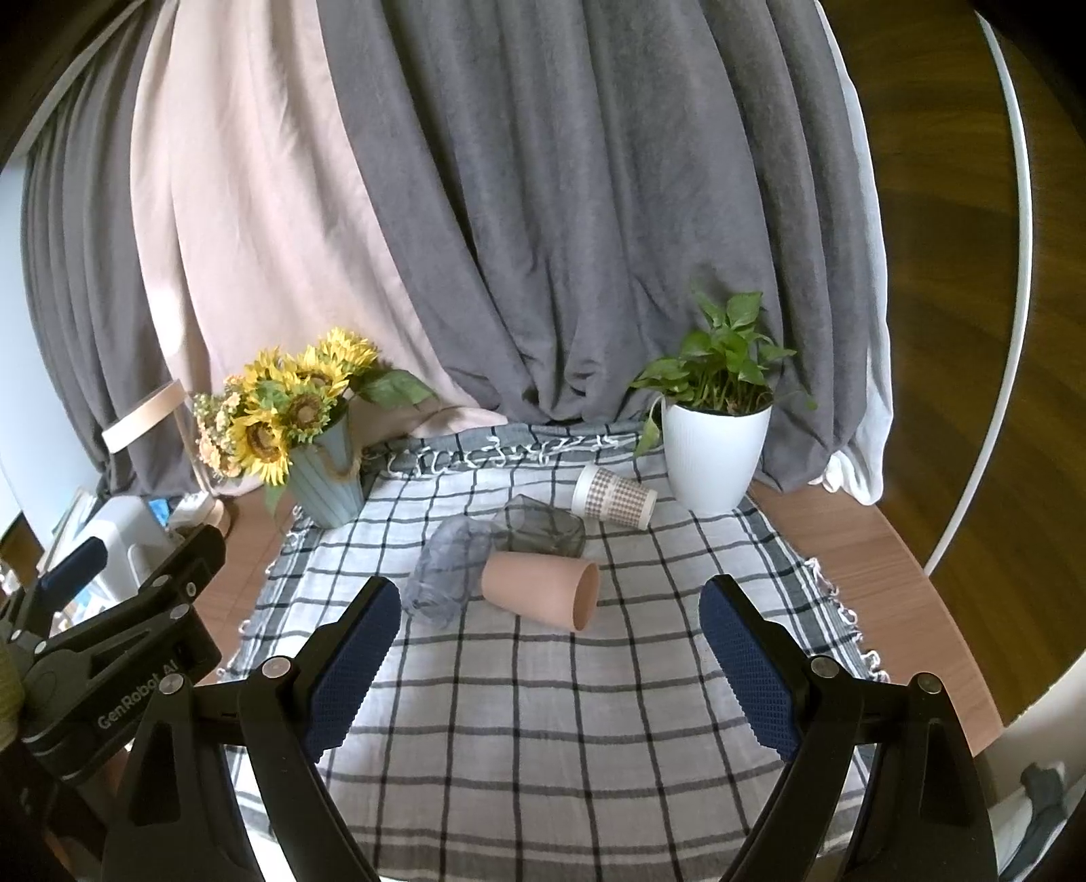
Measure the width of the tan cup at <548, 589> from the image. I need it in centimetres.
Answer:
6.6 centimetres
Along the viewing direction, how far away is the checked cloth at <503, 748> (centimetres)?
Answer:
30.4 centimetres
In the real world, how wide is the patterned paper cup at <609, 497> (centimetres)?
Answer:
5.6 centimetres
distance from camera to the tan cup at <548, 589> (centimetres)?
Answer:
38.4 centimetres
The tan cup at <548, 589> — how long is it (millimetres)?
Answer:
119 millimetres
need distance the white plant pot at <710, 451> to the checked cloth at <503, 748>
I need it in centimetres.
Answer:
38.3 centimetres
